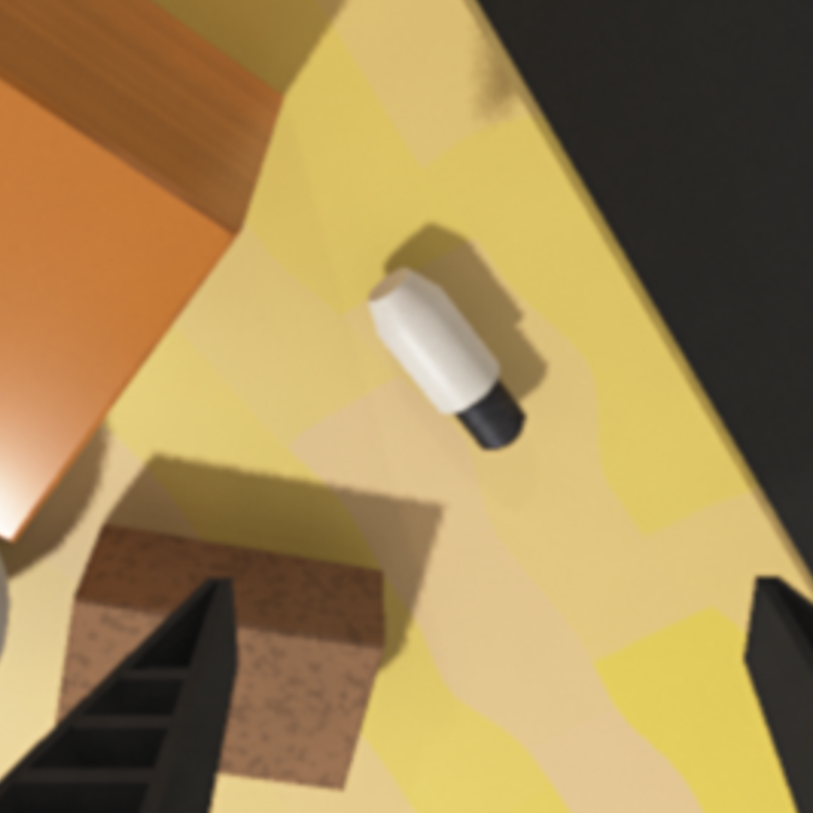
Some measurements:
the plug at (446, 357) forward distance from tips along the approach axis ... 6.5 centimetres
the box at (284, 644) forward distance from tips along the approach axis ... 5.2 centimetres
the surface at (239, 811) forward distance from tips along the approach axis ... 7.7 centimetres
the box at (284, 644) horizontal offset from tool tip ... left: 3.6 centimetres
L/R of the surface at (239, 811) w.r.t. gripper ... left
